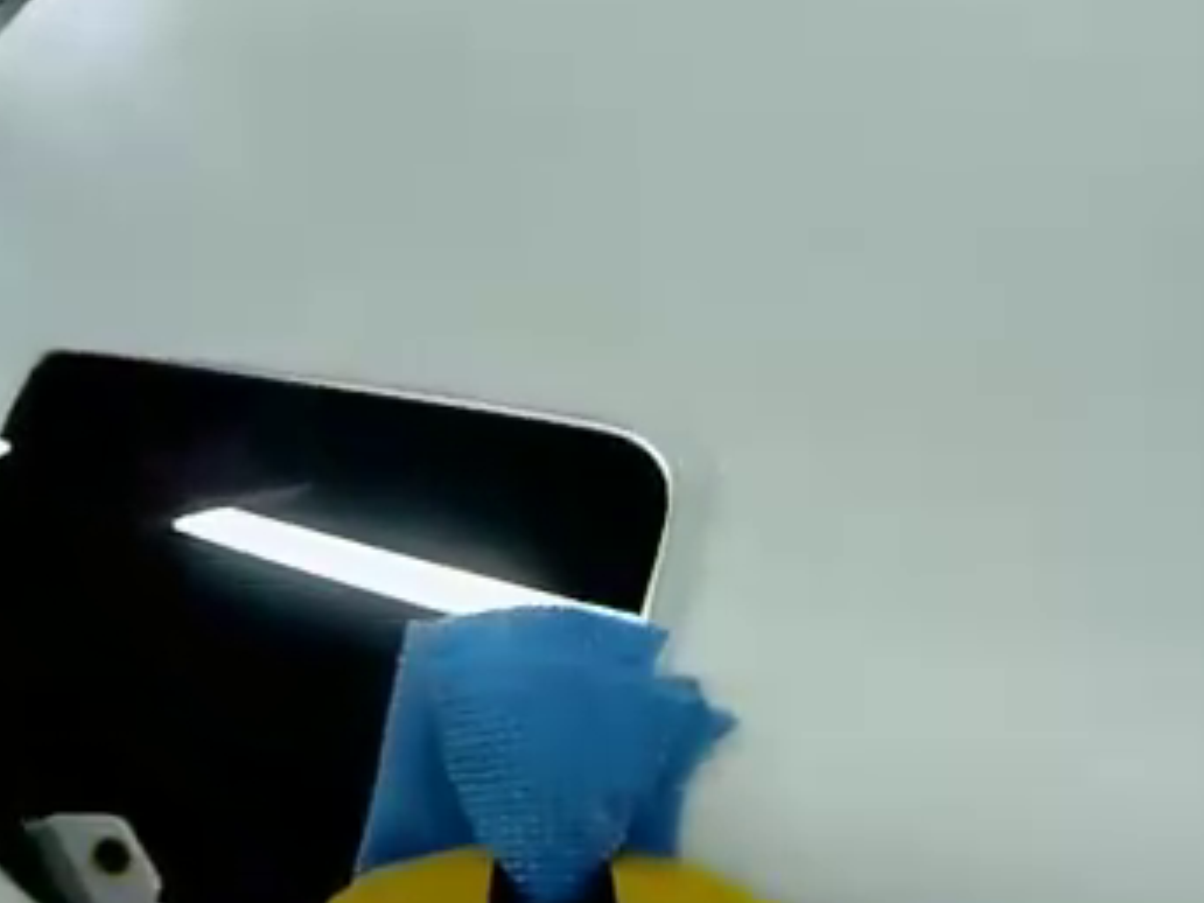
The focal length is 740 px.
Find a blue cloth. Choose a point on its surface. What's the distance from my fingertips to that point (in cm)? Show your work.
Where the fingertips would meet: pixel (577, 826), depth: about 12.8 cm
Blue cloth: pixel (547, 750), depth: about 10.4 cm
Ahead = object depth - fingertip depth = 10.4 - 12.8 = -2.4 cm
Right of the fingertips: about -0.7 cm
Down from the fingertips: about -2.2 cm
Straight-line distance = sqrt(ahead^2 + right^2 + down^2) = sqrt((-2.4)^2 + (-0.7)^2 + (-2.2)^2) = 3.3 cm
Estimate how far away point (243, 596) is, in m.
0.164
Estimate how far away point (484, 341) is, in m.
0.175
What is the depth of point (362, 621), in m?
0.153
